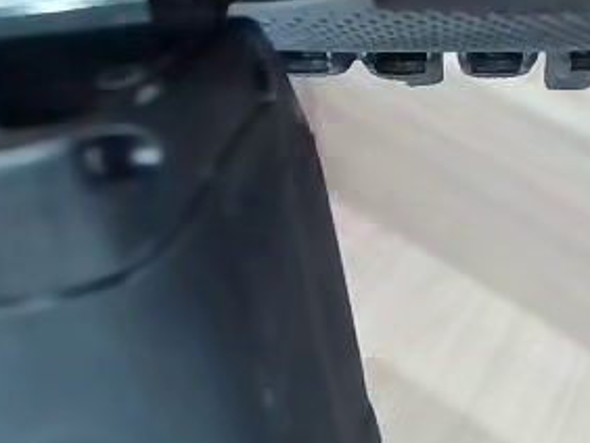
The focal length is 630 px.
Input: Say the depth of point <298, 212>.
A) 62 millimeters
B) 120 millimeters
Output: A
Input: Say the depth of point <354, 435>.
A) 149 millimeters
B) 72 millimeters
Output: B
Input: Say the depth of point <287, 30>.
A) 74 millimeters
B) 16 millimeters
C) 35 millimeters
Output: A
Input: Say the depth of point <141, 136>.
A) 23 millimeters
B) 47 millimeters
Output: B
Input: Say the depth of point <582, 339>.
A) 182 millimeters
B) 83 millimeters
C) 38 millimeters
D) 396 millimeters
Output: D
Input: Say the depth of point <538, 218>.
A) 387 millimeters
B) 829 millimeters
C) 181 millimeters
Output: A
